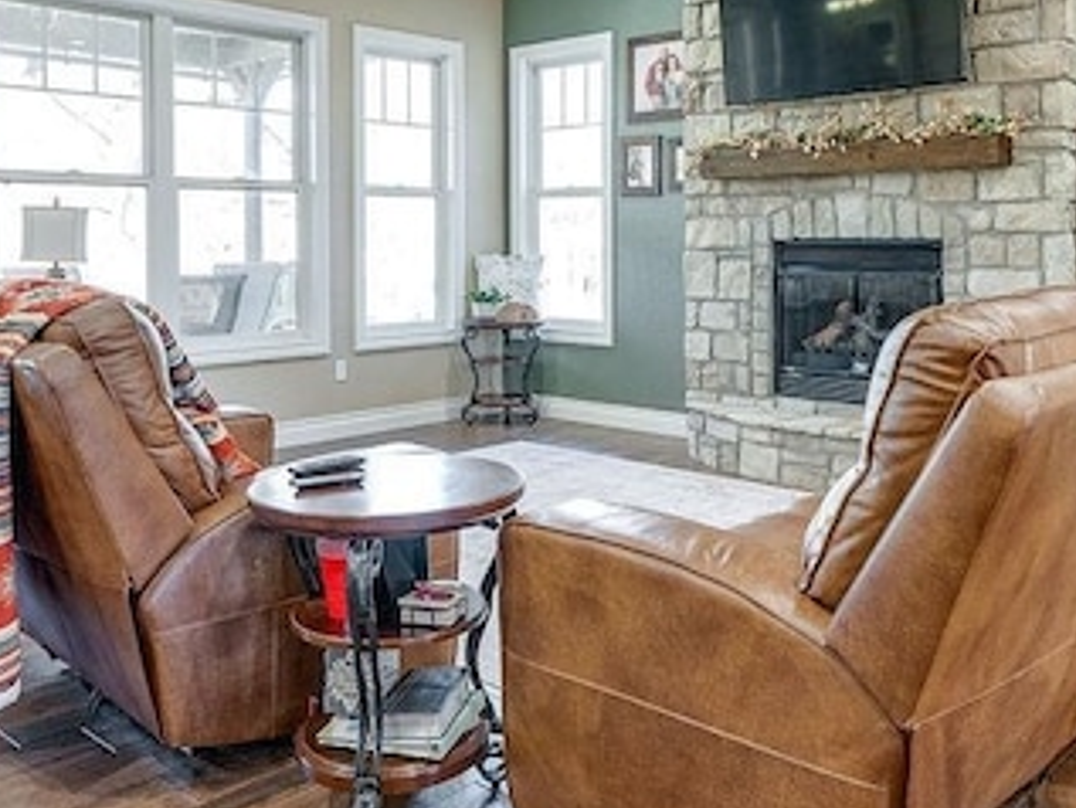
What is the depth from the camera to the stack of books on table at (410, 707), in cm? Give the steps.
Edge pixels: (324, 748), (465, 669)
True size across the line of sight: about 32.2 cm
Size in pixels = sqrt((465 - 324)^2 + (748 - 669)^2) = 162 px
Focal length: about 1100 px
Distance from the camera = focal length * true size / size in pixels = 1100 * 32.2 / 162 = 218.6 cm
